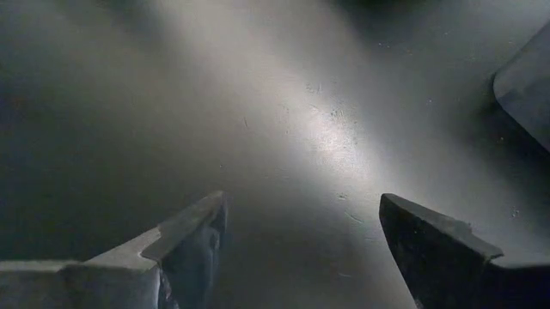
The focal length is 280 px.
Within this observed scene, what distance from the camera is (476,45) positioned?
212mm

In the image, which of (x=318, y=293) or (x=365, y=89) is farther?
(x=365, y=89)

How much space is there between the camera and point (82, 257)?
0.727 ft

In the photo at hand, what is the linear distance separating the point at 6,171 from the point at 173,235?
0.29 metres

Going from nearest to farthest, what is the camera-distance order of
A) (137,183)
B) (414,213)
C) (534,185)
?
1. (414,213)
2. (534,185)
3. (137,183)

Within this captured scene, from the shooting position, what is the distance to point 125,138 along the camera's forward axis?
0.24 metres

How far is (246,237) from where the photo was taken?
206 mm

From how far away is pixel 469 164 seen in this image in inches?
7.64

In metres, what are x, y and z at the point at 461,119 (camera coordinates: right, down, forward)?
(0.133, -0.027, 0.202)

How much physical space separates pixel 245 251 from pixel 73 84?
22.7 cm

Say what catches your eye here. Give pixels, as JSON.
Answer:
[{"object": "clear tray", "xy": [528, 85]}]

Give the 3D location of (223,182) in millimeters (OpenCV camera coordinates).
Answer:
(-42, 21, 218)

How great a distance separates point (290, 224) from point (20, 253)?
227 mm

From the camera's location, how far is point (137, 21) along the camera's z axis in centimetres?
26.8

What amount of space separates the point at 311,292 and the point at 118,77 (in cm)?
24.7

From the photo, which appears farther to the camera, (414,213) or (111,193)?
(111,193)

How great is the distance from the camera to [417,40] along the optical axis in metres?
0.22

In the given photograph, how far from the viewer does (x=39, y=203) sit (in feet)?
0.78
